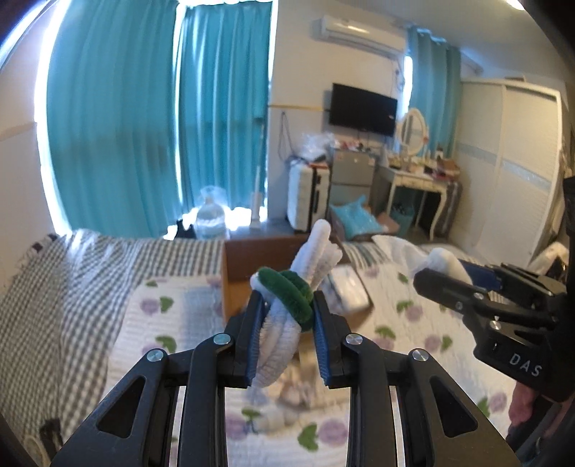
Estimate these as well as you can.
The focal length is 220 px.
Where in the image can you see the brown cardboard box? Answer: column 247, row 259
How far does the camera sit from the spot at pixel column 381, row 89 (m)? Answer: About 1.70 metres.
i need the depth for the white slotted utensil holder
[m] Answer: Not in this picture.
